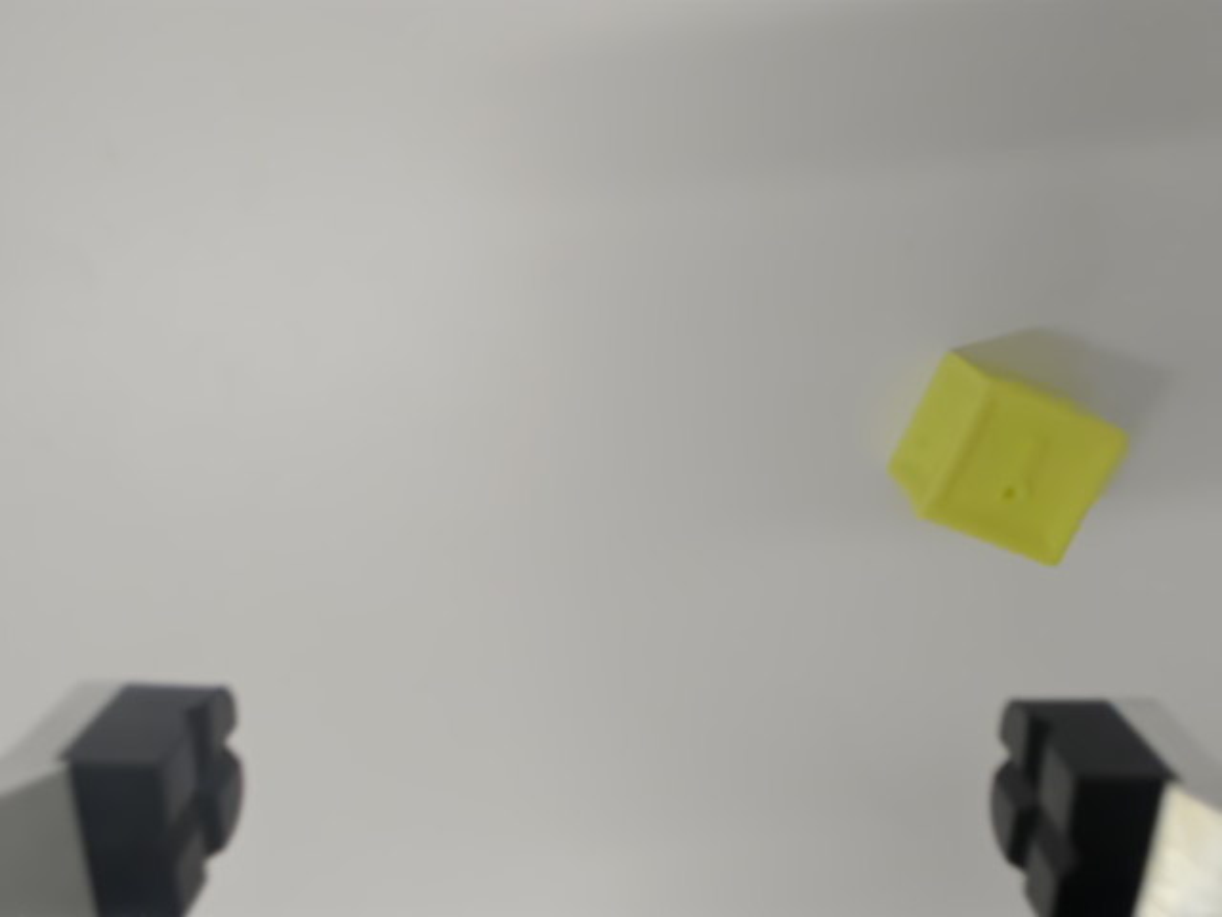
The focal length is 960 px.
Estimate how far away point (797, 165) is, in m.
0.36
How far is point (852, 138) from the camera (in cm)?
35.3
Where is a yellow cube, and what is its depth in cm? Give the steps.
Location: (999, 459)
Endpoints: (912, 424), (1094, 498)
Size in the image = √((1094 - 912)² + (498 - 424)²) = 196 px
True size ≈ 6.9 cm
Distance = focal length · true size / size in the image = 960 · 6.9 / 196 = 33.8 cm
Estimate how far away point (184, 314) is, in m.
0.38
